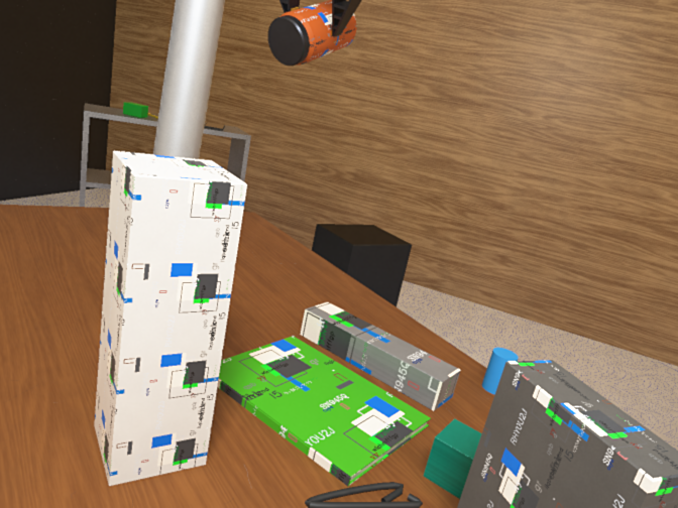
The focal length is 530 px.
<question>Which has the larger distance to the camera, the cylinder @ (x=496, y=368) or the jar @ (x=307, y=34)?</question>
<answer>the jar</answer>
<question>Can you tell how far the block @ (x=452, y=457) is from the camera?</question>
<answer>43.2 centimetres</answer>
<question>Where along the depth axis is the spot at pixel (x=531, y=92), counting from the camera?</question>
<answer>267.1 centimetres</answer>
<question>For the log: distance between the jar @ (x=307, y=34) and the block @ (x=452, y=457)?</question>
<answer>56.4 centimetres</answer>
